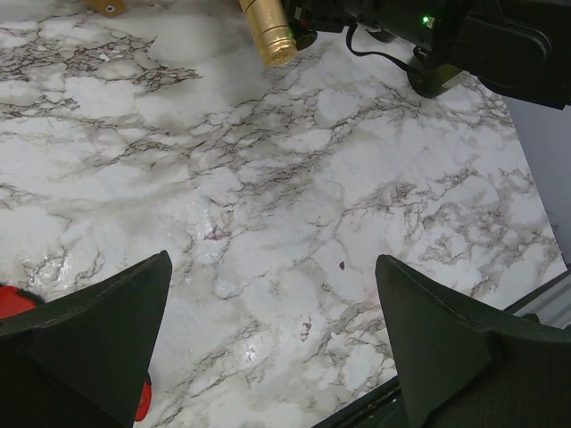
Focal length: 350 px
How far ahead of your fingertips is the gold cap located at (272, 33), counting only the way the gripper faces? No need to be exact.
175 mm.
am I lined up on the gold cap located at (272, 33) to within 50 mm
Yep.
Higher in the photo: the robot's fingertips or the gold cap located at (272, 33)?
The gold cap located at (272, 33).
